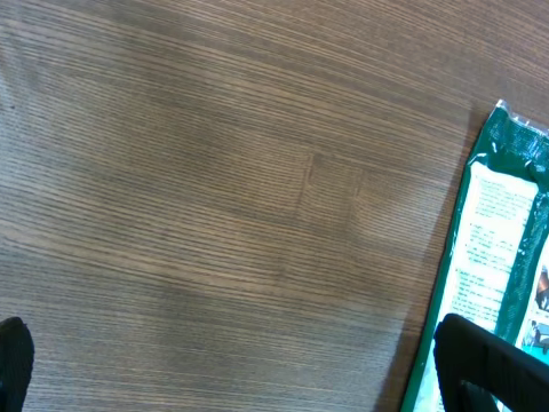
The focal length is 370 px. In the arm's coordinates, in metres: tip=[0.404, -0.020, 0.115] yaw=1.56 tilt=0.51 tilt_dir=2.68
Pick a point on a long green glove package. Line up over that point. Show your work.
Long green glove package: at (527, 239)
Where the gripper would land: (188, 263)
Error right in the image: about 0.240 m
Error up in the image: about 0.012 m
Image right, in the arm's axes = (cos(yaw), sin(yaw)) = (cos(1.56), sin(1.56)) = (0.011, 1.000)
Image up, in the arm's axes = (-sin(yaw), cos(yaw)) = (-1.000, 0.011)
Move = error right * image right + error up * image up = 0.240 * (0.011, 1.000) + 0.012 * (-1.000, 0.011) = (-0.009, 0.240) m
Target = tip + move = (0.404, -0.020) + (-0.009, 0.240) = (0.395, 0.220) m
Length of the move = sqrt((-0.009)^2 + 0.240^2) = 0.240 m
Already lined up (within 0.02 m)? 0.240 >= 0.02, so no
